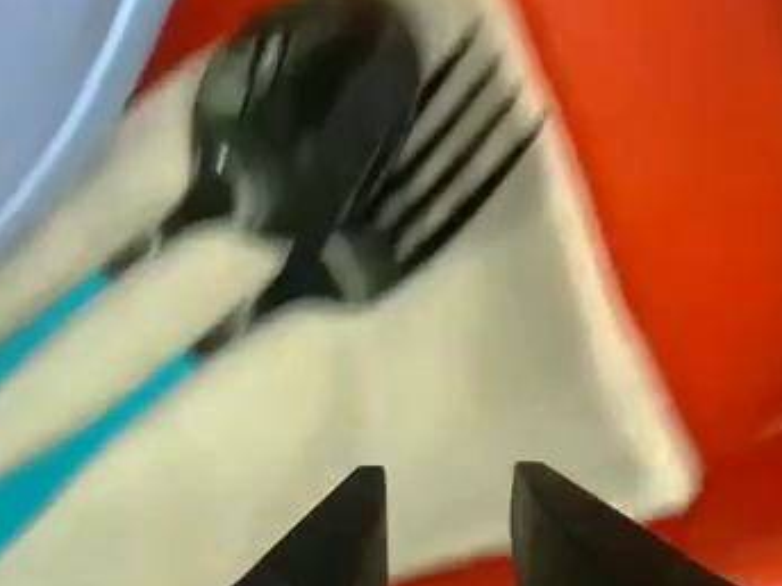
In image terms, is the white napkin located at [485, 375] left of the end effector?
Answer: No.
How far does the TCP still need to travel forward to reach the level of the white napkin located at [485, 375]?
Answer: The along-axis distance from the fingertips to the white napkin located at [485, 375] works out to 1.9 inches.
